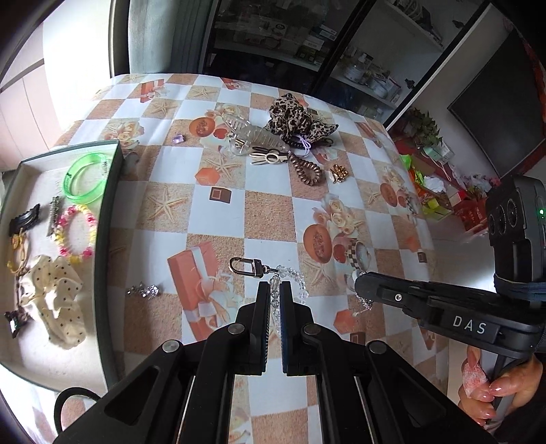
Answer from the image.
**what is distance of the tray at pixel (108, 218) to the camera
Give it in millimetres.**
175

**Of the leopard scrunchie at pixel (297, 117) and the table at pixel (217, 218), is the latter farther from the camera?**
No.

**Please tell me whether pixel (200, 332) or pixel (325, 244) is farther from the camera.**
pixel (325, 244)

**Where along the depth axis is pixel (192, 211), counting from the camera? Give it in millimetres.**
223

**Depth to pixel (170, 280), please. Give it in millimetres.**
186

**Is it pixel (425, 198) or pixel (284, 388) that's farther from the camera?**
pixel (425, 198)

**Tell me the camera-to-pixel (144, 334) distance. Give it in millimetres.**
155

